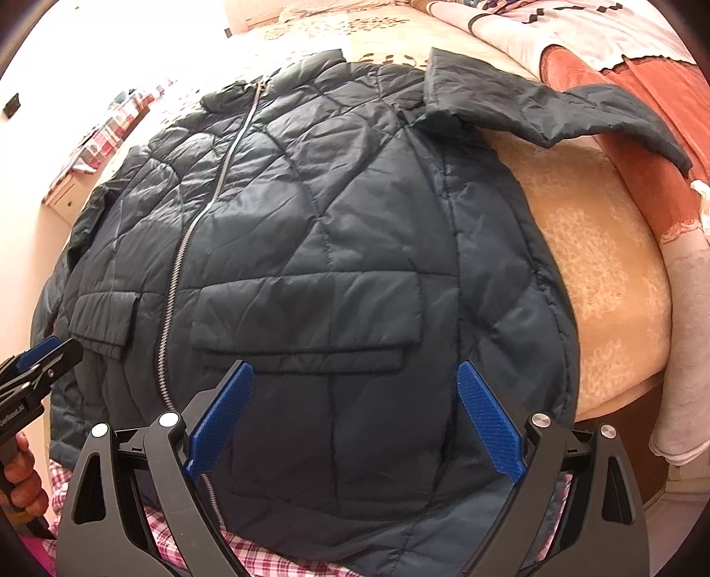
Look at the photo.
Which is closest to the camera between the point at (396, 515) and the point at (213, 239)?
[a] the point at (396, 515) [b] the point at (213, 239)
a

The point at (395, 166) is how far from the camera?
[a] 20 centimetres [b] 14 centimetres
a

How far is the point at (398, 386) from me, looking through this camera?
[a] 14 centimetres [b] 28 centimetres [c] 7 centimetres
a

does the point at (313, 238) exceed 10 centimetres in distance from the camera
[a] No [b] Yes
b

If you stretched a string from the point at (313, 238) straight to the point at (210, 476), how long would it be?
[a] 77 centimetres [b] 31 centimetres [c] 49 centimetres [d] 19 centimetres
d

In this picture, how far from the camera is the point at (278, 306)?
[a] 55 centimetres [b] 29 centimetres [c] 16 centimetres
c

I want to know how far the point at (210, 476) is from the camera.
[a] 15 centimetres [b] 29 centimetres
a

